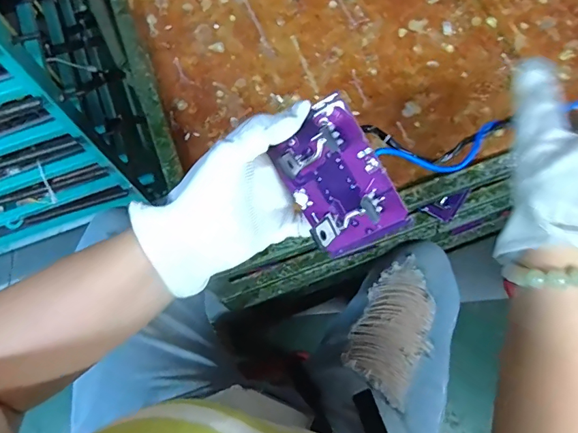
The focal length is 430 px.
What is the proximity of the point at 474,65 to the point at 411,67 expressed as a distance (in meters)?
0.079

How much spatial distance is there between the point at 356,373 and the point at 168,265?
359 mm

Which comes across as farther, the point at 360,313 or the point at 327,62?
the point at 360,313

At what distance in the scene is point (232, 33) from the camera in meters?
0.541

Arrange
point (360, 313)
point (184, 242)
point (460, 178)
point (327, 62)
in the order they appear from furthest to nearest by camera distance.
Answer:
point (360, 313) → point (327, 62) → point (460, 178) → point (184, 242)

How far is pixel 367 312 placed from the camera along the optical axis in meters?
0.606

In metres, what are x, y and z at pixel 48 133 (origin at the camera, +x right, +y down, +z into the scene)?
(-0.426, -0.147, 0.764)

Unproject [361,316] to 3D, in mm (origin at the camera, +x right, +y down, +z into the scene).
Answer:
(102, 142, 607)

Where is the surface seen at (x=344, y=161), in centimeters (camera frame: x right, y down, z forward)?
(3.7, -3.7, 28.7)

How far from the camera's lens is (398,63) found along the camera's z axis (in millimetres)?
522

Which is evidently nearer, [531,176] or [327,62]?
[531,176]

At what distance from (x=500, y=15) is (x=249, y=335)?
0.830 m

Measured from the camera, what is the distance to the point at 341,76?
51.7cm

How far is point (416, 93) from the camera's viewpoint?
1.674 feet

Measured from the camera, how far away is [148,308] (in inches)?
11.59

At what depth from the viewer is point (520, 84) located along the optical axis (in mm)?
299

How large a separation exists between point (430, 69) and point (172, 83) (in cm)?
31.1

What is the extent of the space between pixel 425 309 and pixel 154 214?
1.458 feet

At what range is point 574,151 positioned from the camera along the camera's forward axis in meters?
0.276

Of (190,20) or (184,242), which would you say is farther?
(190,20)

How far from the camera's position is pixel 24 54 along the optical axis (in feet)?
1.787

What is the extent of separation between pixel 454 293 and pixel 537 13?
0.392 meters

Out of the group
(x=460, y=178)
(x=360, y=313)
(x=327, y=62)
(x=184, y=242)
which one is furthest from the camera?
(x=360, y=313)
